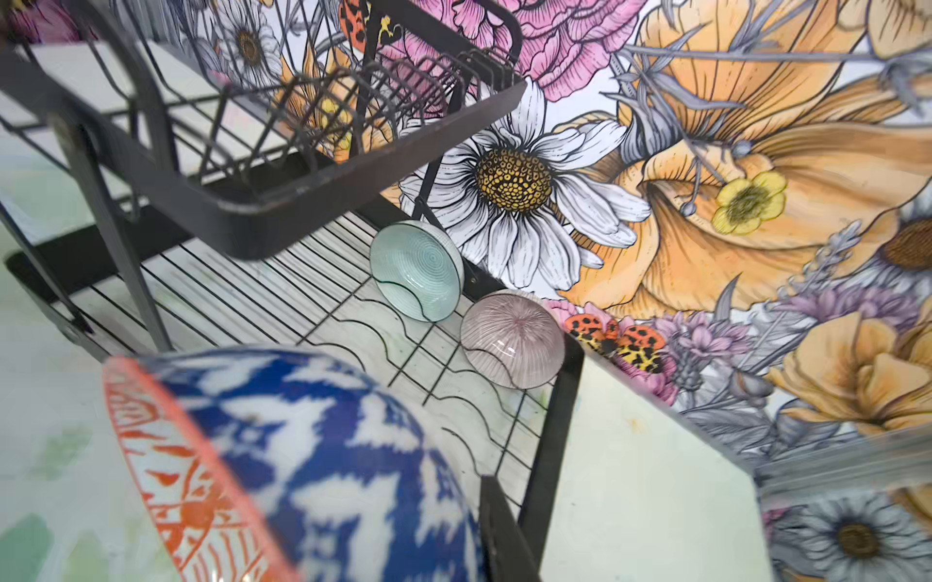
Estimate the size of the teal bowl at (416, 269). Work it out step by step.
Physical size ≈ 11.2 cm
Opposite edges: (397, 222), (442, 320)
Size in the image = √((442 - 397)² + (320 - 222)²) = 108 px
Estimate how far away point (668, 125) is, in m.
0.33
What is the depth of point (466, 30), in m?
0.36
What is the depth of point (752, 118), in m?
0.30
